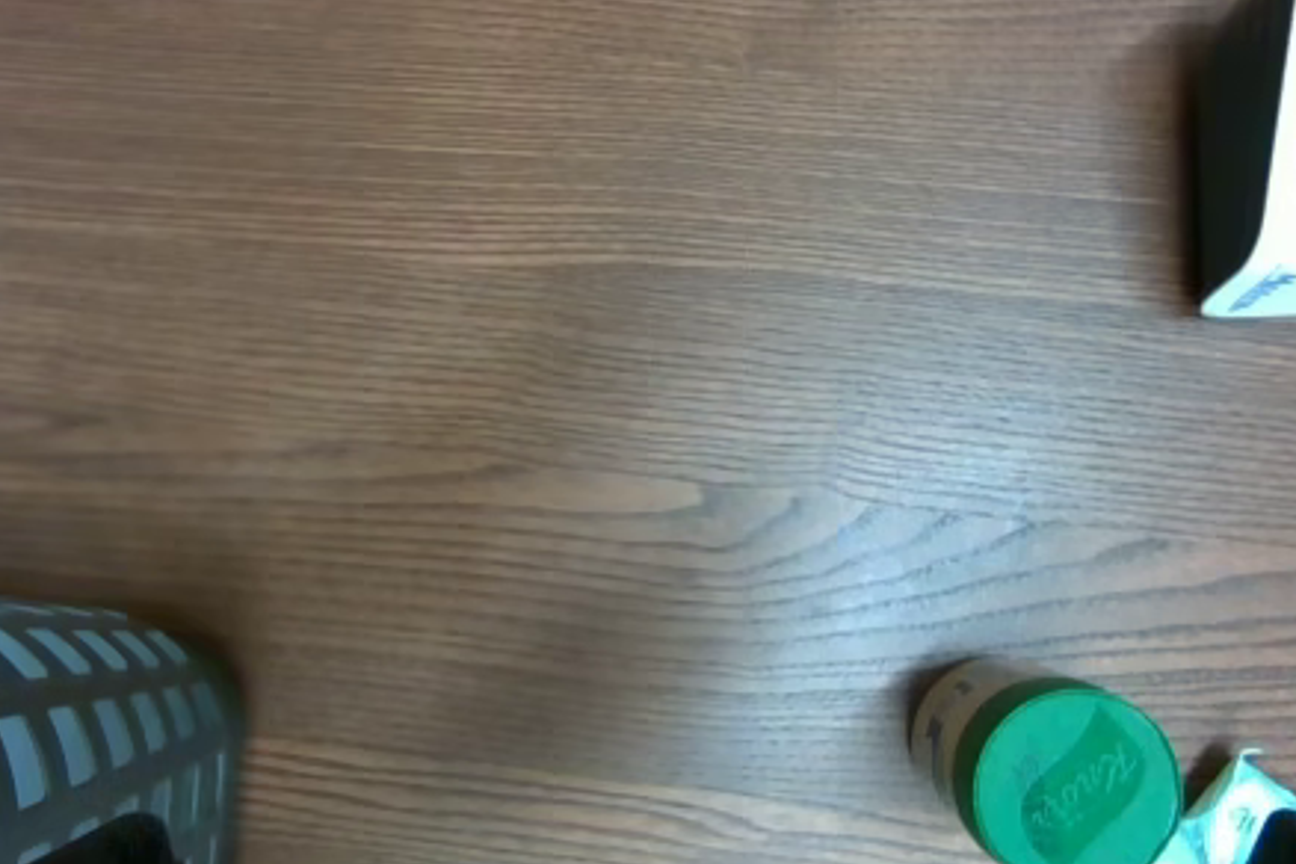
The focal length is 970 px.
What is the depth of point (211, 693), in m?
0.349
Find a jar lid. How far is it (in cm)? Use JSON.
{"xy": [1072, 809], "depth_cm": 29.6}
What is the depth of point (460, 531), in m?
0.391
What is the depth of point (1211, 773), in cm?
37.8
